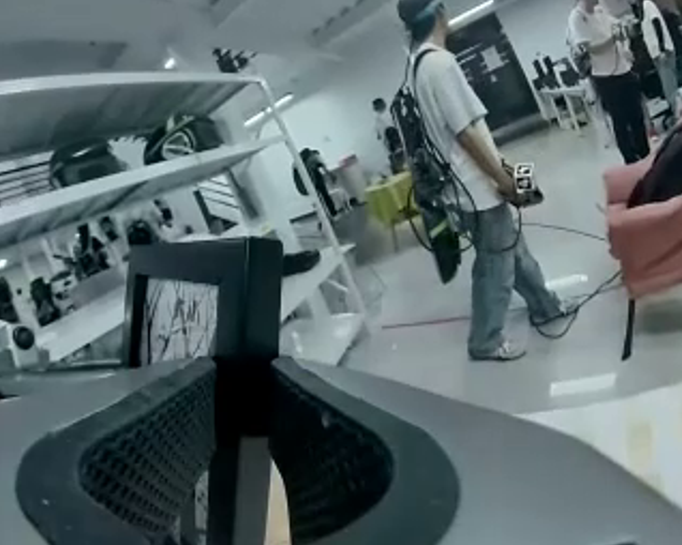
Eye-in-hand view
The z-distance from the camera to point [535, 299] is 1.72 m.
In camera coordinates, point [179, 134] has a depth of 1.25 m.
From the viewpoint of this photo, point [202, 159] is 1.27 m away.
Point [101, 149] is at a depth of 1.07 m.
